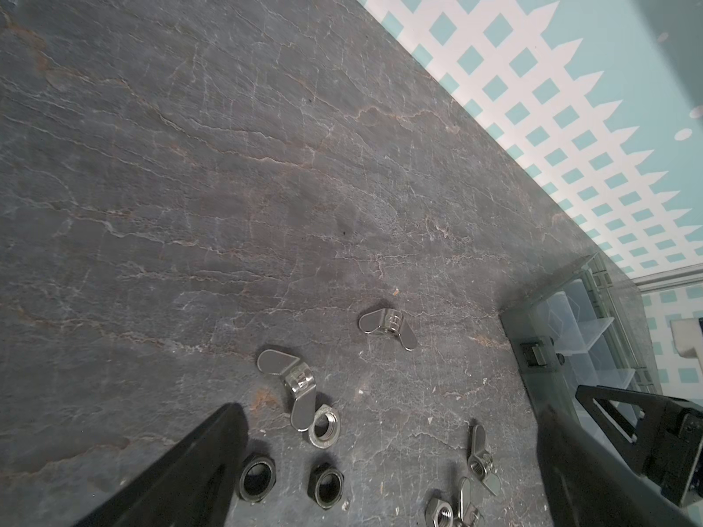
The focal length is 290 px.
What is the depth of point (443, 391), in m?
0.287
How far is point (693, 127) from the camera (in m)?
0.469
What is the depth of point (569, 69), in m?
0.440
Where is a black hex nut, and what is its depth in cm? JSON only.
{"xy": [325, 489], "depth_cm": 19.6}
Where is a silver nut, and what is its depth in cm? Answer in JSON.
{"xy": [327, 421], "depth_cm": 21.4}
